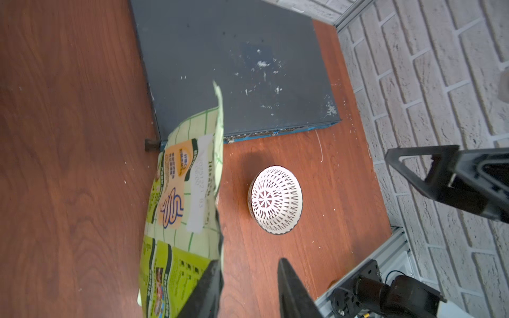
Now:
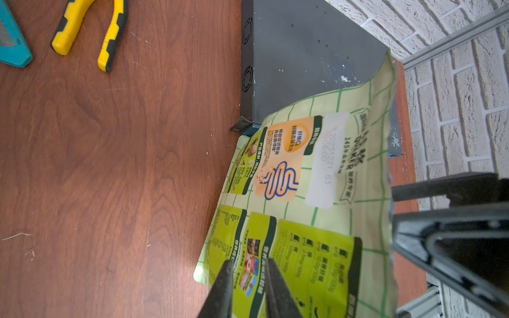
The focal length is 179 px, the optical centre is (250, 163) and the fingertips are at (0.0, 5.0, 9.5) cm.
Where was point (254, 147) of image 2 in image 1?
[158, 171]
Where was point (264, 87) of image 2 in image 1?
[166, 100]
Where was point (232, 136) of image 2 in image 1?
[150, 156]
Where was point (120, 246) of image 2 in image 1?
[46, 301]
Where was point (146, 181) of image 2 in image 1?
[59, 231]
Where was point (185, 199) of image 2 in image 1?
[111, 234]
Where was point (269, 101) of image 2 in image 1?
[174, 113]
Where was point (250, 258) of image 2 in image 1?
[158, 286]
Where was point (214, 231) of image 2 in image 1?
[141, 260]
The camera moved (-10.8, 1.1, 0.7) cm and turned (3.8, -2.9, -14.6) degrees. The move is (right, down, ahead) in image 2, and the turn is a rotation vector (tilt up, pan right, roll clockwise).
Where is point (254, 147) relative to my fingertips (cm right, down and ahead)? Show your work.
In image 1: (158, 171)
Lens distortion: small
Corrected for the turn = (158, 171) rotated by (-3.8, 2.9, 14.6) degrees = (168, 161)
Parallax in x = 168 - 254 = -86 px
Pixels from centre = 168 - 250 = -82 px
Depth = (focal length * move right - pixels from centre * move ahead) / parallax = (179 * (-10.8) - (-82) * 0.7) / (-86) = (-1933.2 - (-57.4)) / (-86) = -1875.8 / (-86) = 21.8 cm
Right of the camera = (x - centre x) * depth / focal length = (254 - 250) * 21.8 / 179 = 0.5 cm
Down from the camera = (y - centre y) * depth / focal length = (147 - 163) * 21.8 / 179 = -1.9 cm
From the fingertips = (right, down, depth) - fingertips = (0.5, -1.9, 21.8) - (0.0, 5.0, 9.5) = (0.5, -6.9, 12.3) cm
Between the fingers? no
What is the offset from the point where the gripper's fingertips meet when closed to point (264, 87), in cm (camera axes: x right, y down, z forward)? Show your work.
In image 1: (166, 100)
Lens distortion: small
Corrected for the turn = (166, 100) rotated by (-3.8, 2.9, 14.6) degrees = (195, 97)
Parallax in x = 195 - 264 = -69 px
Pixels from centre = 195 - 250 = -55 px
Depth = (focal length * move right - pixels from centre * move ahead) / parallax = (179 * (-10.8) - (-55) * 0.7) / (-69) = (-1933.2 - (-38.5)) / (-69) = -1894.7 / (-69) = 27.5 cm
Right of the camera ≈ 2.1 cm
Down from the camera ≈ -11.0 cm
From the fingertips = (right, down, depth) - fingertips = (2.1, -11.0, 27.5) - (0.0, 5.0, 9.5) = (2.1, -16.0, 18.0) cm
Between the fingers? no
